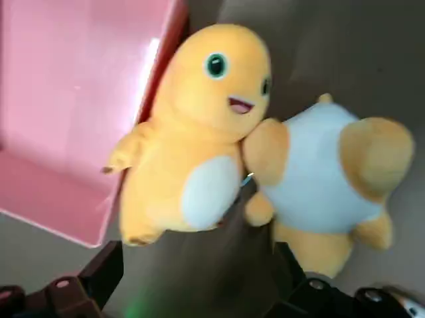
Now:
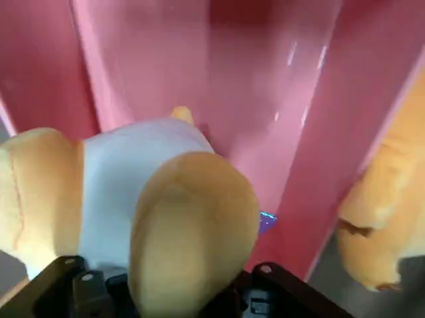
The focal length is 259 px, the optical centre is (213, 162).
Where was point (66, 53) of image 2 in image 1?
out of view
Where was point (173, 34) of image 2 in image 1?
[66, 13]
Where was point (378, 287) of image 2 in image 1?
[131, 241]
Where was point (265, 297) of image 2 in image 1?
on the gripper
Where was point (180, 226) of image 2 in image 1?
out of view
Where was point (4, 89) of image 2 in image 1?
out of view
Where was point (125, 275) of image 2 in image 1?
on the gripper
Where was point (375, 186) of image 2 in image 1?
[125, 140]
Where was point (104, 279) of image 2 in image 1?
on the gripper
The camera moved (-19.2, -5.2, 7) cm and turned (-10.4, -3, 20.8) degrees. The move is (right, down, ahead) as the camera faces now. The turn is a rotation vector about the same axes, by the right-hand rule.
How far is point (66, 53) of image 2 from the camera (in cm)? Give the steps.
Match in image 1: out of view, so can't triangulate
Depth by eye ≈ 20.2 cm
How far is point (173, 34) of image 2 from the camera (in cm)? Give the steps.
Match in image 1: (66, 13)
Lens distortion: small
Corrected for the turn = (66, 13) rotated by (10.4, 3, -20.8) degrees = (14, 19)
Parallax in x = 14 - 173 = -159 px
Pixels from centre = 14 - 213 = -199 px
Depth = (focal length × move right - pixels from centre × move ahead) / parallax = (259 × (-19.2) - (-199) × 7) / (-159) = (-4972.8 - (-1393)) / (-159) = -3579.8 / (-159) = 22.5 cm
